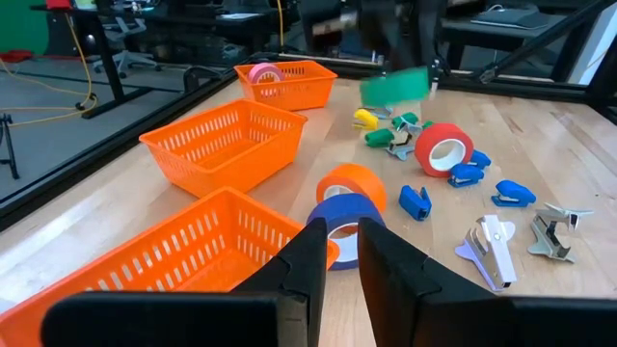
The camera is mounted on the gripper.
- For someone standing across from the camera and looking straight back at it, is the red roll seen at <443, 150> to the right or left of the blue roll seen at <342, 217>?
- left
- If this image were projected onto a thin translucent screen, which side of the blue roll seen at <342, 217> would the red roll seen at <443, 150> seem to be on, left or right, to someone standing behind the screen?
- left
